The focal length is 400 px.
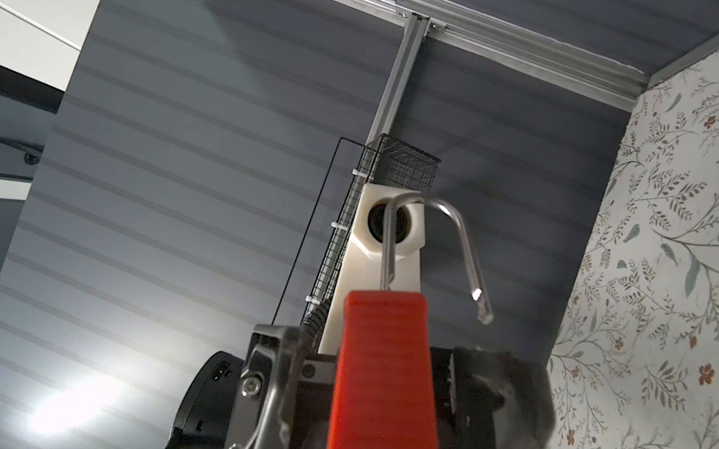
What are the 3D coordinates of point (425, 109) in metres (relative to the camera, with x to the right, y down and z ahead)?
(0.116, -0.188, 0.691)

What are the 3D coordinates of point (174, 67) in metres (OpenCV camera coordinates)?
(-0.326, -0.261, 0.734)

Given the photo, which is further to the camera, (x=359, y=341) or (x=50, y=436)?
(x=50, y=436)

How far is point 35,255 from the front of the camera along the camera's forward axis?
75.5cm

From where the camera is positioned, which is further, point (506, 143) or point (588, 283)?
point (506, 143)

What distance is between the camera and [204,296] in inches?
28.60

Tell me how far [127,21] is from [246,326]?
0.552 meters

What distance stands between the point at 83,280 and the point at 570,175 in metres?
0.864

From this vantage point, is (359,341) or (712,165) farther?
(712,165)

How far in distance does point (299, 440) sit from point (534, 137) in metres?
0.636

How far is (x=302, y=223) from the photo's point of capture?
709 mm

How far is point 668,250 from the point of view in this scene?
0.414 m

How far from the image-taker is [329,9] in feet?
2.319

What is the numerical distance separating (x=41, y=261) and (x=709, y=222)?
97.9 centimetres

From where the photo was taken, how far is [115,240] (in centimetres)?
74.2

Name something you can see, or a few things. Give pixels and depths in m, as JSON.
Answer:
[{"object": "red padlock", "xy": [384, 363], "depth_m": 0.083}]

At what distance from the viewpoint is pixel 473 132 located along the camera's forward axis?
682mm

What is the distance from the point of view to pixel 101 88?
2.448 ft
